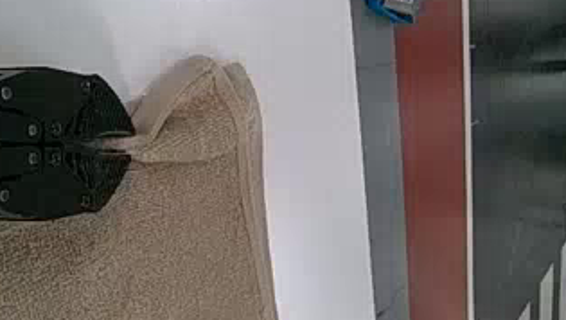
The surface at <507, 182> sits 3.1 meters from the camera.
Of the surface at <534, 204> and the surface at <512, 144>, the lower depth value goes to the surface at <512, 144>.
Subtracting the depth of the surface at <482, 299> from that of the surface at <545, 207> gives 0.9 meters.
The surface at <523, 13> sits 3.0 meters from the camera.
The actual distance between the surface at <507, 182> and the surface at <534, 204> is close to 0.8 meters.
The surface at <493, 259> appears at a camera distance of 3.0 meters.
The Euclidean distance from the surface at <512, 144> to the surface at <493, 259> measures 0.9 meters.
